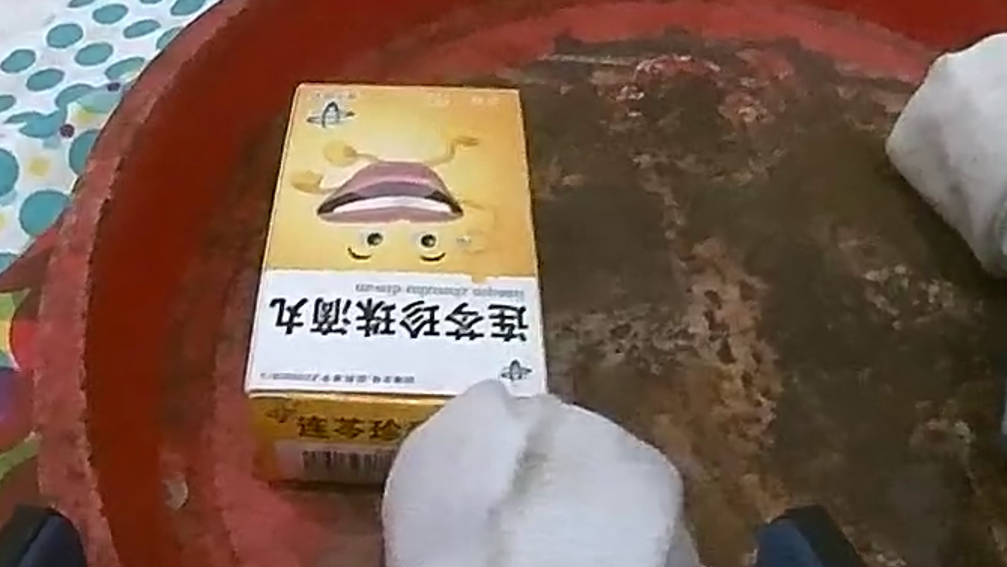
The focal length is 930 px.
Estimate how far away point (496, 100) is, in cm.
20.4
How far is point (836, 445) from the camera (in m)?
0.179
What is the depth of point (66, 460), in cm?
13.1
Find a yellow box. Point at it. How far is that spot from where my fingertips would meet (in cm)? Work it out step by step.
Where the fingertips would meet: pixel (419, 503), depth ~ 13.1 cm
Yellow box: pixel (403, 277), depth ~ 16.7 cm
Ahead = object depth - fingertip depth = 16.7 - 13.1 = 3.6 cm
Right of the fingertips ~ -0.3 cm
Down from the fingertips ~ -3.2 cm
Straight-line distance = sqrt(ahead**2 + right**2 + down**2) = sqrt(3.6**2 + (-0.3)**2 + (-3.2)**2) = 4.8 cm
